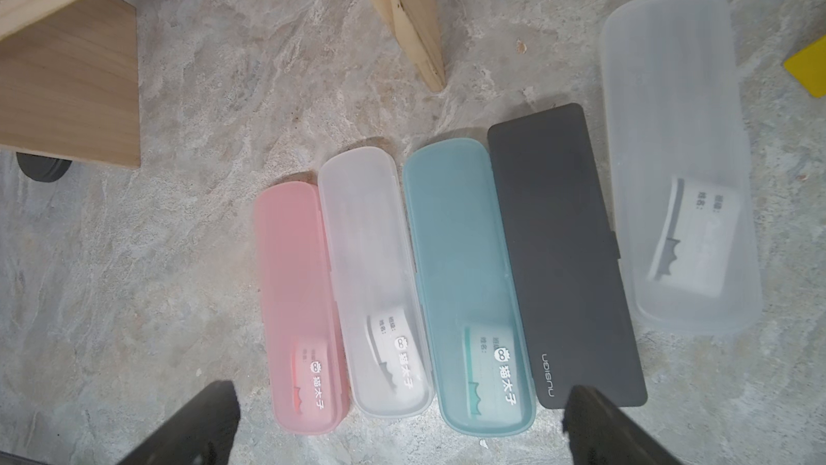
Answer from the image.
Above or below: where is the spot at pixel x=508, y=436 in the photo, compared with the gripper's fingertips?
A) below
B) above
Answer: A)
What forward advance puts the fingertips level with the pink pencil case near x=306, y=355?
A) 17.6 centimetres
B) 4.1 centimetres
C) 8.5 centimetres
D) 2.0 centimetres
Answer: A)
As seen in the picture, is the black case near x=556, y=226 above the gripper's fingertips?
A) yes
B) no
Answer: A)
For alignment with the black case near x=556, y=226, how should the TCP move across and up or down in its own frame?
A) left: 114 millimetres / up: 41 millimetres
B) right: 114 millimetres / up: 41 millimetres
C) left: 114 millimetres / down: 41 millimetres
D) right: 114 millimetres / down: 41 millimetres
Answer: D)
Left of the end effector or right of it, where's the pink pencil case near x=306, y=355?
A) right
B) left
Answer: B)
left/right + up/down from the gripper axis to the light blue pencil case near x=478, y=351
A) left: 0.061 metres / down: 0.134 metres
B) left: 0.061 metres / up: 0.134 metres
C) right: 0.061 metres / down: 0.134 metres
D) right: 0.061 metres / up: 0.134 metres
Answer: C)
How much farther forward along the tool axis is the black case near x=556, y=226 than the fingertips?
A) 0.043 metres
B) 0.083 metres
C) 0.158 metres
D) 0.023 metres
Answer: C)
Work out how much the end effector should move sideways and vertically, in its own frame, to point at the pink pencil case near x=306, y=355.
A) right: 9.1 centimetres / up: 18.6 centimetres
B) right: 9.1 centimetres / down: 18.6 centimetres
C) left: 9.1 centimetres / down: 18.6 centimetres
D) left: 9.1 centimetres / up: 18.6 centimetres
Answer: C)
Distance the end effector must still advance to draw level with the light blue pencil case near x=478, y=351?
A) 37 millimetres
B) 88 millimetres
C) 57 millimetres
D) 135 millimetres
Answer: D)
